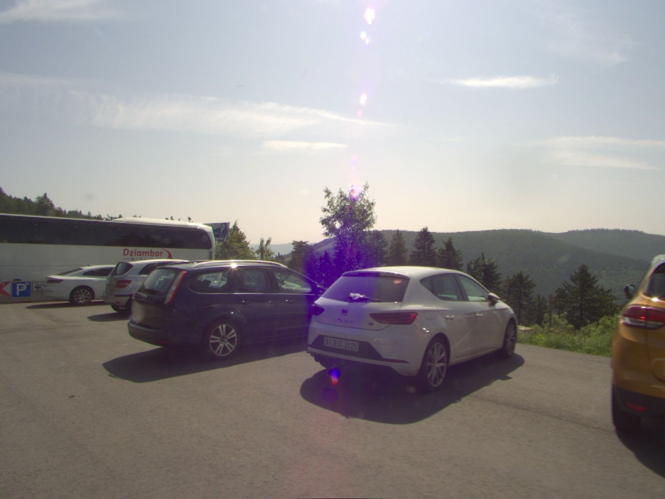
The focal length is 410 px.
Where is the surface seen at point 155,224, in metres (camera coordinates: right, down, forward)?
(-8.77, -1.18, 20.46)

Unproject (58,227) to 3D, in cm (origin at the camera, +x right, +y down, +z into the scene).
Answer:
(-1171, -92, 1777)

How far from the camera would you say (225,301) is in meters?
6.42

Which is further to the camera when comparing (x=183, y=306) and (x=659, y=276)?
(x=183, y=306)

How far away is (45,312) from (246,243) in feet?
67.6

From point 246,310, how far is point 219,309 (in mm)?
481

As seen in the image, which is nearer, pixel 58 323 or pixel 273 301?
pixel 273 301

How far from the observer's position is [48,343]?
25.2 ft

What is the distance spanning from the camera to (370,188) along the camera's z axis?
16010 mm

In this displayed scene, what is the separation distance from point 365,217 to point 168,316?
10144mm

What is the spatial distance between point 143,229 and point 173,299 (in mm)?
15742

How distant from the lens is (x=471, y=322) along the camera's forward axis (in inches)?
214

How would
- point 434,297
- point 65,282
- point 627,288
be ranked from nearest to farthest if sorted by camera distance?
1. point 434,297
2. point 627,288
3. point 65,282

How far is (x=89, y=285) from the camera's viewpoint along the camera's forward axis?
1498cm

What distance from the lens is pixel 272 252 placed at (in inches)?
1249

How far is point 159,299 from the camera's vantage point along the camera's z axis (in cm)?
604

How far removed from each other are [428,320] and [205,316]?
3.36 metres

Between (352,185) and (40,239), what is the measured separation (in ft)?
43.1

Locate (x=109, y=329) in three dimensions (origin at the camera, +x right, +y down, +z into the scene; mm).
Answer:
(-4999, 1717, 9235)

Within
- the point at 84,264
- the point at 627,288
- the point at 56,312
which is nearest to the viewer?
the point at 627,288

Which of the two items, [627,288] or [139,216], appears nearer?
[627,288]

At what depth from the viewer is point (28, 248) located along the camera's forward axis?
55.8 ft

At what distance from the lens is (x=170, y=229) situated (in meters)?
20.9
